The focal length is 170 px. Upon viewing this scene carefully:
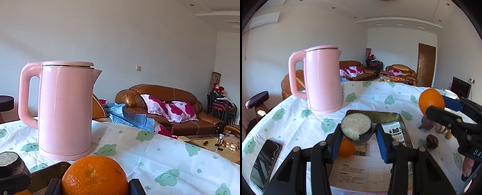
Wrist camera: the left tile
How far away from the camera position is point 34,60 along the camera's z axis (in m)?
2.189

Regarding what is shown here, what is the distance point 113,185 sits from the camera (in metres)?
0.095

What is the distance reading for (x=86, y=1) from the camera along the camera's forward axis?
241.9 centimetres

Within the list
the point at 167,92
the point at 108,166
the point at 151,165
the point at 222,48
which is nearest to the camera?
the point at 108,166

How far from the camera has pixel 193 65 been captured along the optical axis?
12.403 ft

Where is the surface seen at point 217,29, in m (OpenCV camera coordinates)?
(2.700, -2.014, 4.005)

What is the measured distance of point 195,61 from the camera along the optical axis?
380.4 cm

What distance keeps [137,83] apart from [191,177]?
277.2 cm

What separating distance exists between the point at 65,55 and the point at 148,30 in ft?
5.231

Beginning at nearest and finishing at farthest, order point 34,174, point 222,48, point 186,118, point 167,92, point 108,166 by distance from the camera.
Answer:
point 108,166 < point 34,174 < point 186,118 < point 167,92 < point 222,48

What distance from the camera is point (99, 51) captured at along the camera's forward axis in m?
2.661

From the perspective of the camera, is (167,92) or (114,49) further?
(167,92)

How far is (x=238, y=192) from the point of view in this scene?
294 mm

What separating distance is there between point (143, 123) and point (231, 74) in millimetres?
3596

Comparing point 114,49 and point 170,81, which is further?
point 170,81

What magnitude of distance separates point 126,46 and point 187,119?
156.8 cm

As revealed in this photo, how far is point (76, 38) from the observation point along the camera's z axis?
2448 millimetres

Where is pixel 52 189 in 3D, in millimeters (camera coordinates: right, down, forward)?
(-40, 54, 87)

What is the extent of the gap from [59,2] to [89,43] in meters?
0.818

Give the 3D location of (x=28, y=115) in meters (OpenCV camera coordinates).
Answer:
(-0.231, 0.039, 0.401)

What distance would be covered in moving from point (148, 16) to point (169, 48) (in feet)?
2.516

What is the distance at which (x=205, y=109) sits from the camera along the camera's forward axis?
13.382 ft

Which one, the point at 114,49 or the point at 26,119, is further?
the point at 114,49
